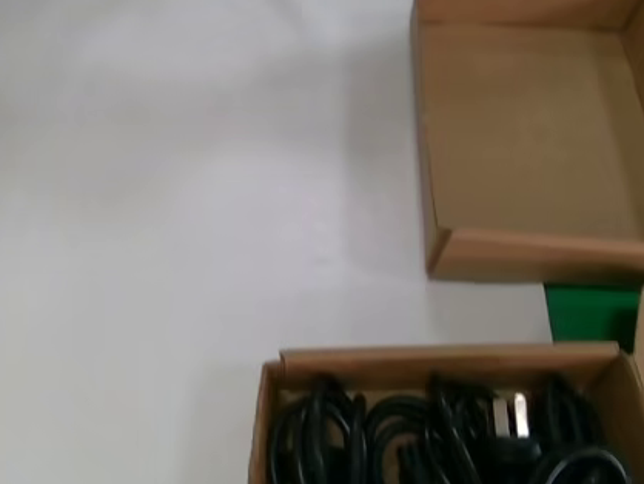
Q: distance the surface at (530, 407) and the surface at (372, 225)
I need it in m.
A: Just about 0.155 meters.
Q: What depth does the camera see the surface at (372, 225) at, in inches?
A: It's roughly 16.4 inches from the lens.
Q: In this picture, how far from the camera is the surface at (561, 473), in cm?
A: Its depth is about 27.2 centimeters.
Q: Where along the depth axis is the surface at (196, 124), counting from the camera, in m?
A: I'd say 0.463 meters.
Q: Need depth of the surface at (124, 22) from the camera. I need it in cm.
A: The camera is 52.1 centimeters from the surface at (124, 22).
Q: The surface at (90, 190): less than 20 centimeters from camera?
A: no
